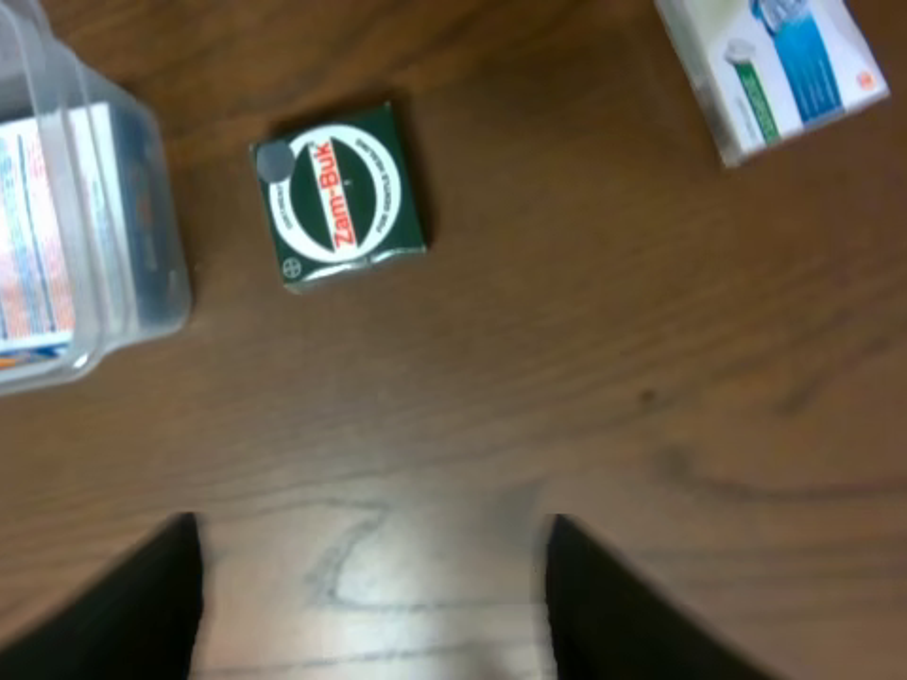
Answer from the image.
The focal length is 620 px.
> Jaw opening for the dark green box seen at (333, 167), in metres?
I'd put it at 0.060 metres.
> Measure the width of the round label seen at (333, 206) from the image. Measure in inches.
Somewhere near 1.8 inches.
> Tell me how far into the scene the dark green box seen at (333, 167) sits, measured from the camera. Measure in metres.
0.252 metres.
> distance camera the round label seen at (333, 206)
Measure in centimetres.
About 25.4 centimetres from the camera.
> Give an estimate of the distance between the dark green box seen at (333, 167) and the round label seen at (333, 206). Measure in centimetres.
1.6 centimetres or so.
